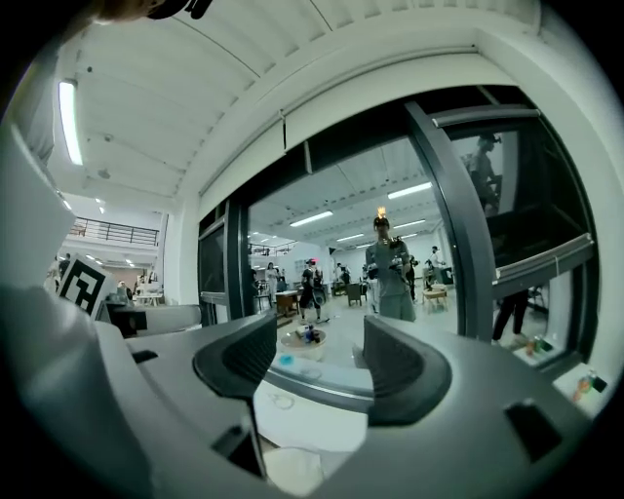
Input: Is the surface at (x=245, y=282) at less than 3 feet from the camera? Yes or no?
Output: no
Input: Find the distance between the surface at (x=294, y=261) and the surface at (x=244, y=161). (in feet)
Output: 13.6 feet
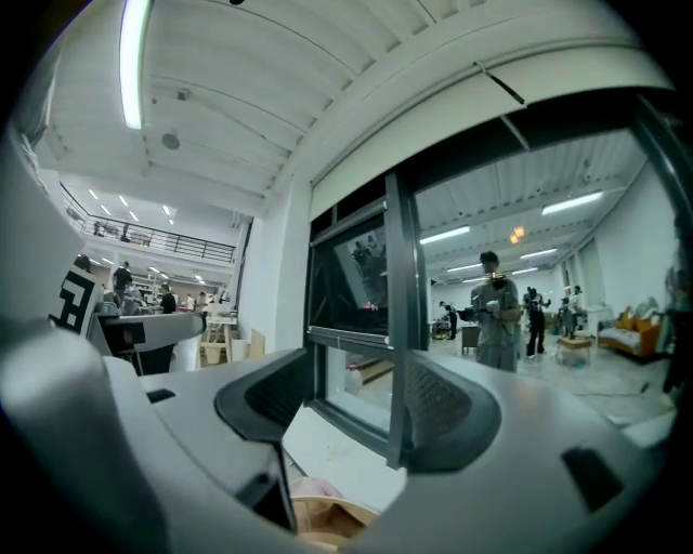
Input: Is the surface at (x=223, y=182) at less than 4 feet from the camera? Yes or no?
Output: no
Input: Find the distance between the surface at (x=396, y=187) and the surface at (x=223, y=182). (in feet)
Output: 7.7 feet
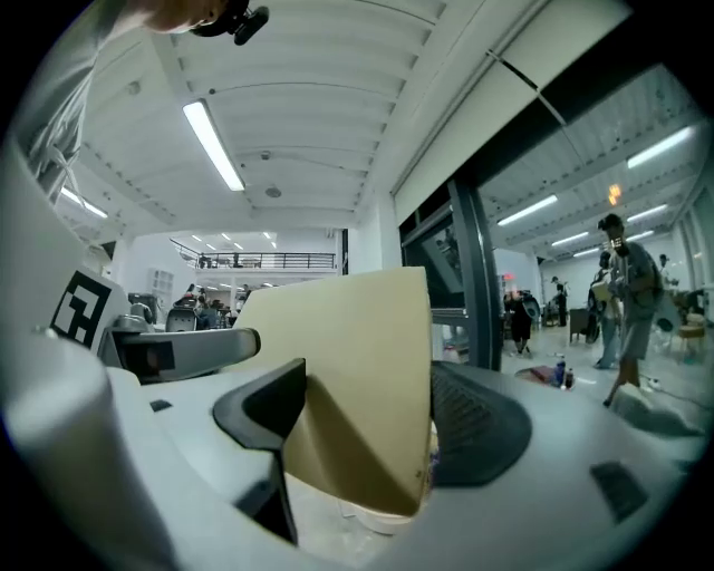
Input: Is the surface at (x=409, y=262) at less than 14 feet from the camera? Yes or no?
Output: yes
Input: Find the distance between the surface at (x=409, y=262) and the surface at (x=476, y=192). (in feet)
Output: 3.1 feet
